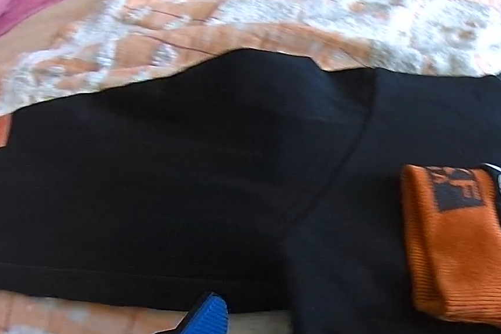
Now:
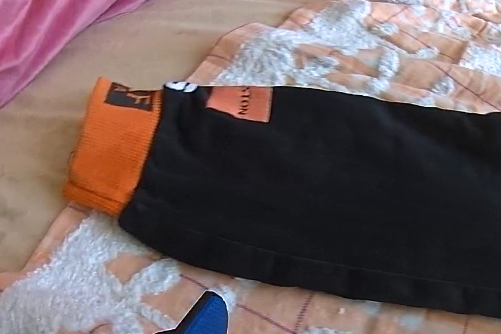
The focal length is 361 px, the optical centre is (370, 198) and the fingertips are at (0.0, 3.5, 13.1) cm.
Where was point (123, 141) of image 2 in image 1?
out of view
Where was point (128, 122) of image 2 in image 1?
out of view
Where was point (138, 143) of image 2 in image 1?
out of view
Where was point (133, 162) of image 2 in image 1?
out of view
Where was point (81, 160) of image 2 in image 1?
out of view
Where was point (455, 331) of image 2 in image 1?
[118, 324]
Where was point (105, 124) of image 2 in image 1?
out of view
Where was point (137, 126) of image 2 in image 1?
out of view
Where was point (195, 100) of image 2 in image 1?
out of view
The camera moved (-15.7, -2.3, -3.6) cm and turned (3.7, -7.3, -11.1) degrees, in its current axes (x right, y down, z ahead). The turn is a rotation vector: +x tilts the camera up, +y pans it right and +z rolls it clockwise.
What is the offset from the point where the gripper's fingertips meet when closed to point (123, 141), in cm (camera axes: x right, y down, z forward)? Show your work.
Same point in image 1: out of view, so can't triangulate
Depth ≈ 16.7 cm
Right of the camera ≈ -13.9 cm
Down from the camera ≈ -3.2 cm
From the fingertips = (right, down, depth) − fingertips = (-13.9, -3.2, 16.7) − (0.0, 3.5, 13.1) = (-13.9, -6.7, 3.6) cm
Between the fingers? no
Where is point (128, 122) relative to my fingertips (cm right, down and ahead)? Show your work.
Same point in image 1: out of view, so can't triangulate
Depth ≈ 17.1 cm
Right of the camera ≈ -14.0 cm
Down from the camera ≈ -4.4 cm
From the fingertips = (right, down, depth) − fingertips = (-14.0, -4.4, 17.1) − (0.0, 3.5, 13.1) = (-14.0, -7.9, 4.0) cm
Between the fingers? no
